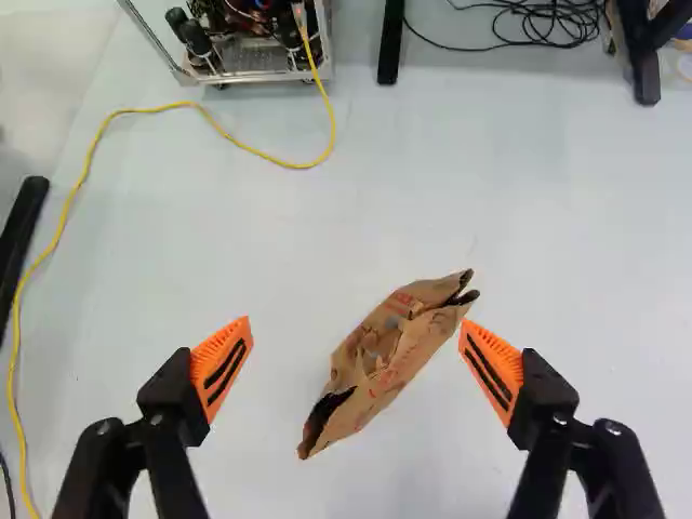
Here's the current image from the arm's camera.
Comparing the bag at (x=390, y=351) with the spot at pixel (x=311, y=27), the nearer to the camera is the bag at (x=390, y=351).
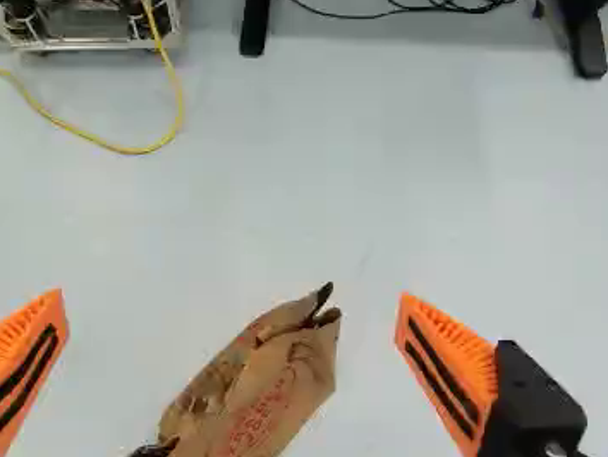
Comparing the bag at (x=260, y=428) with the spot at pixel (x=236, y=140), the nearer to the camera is the bag at (x=260, y=428).
